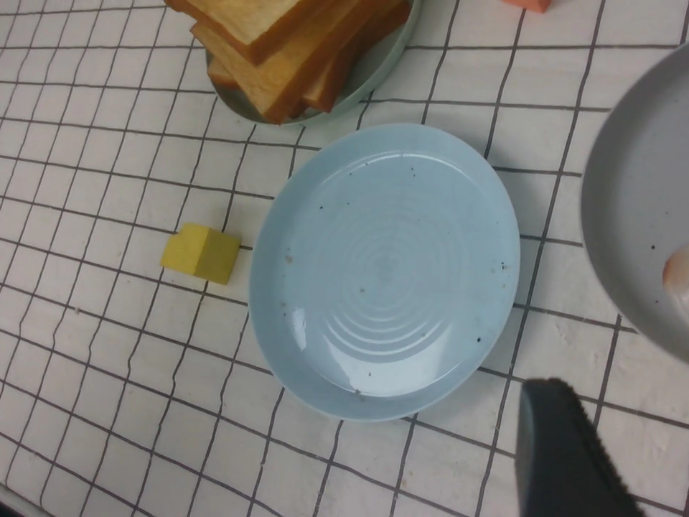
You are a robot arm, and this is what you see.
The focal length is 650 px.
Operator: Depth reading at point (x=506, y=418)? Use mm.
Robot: Approx. 351 mm.
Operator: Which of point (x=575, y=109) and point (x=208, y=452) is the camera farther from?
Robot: Point (x=208, y=452).
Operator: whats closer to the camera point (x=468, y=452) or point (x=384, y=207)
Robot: Point (x=468, y=452).
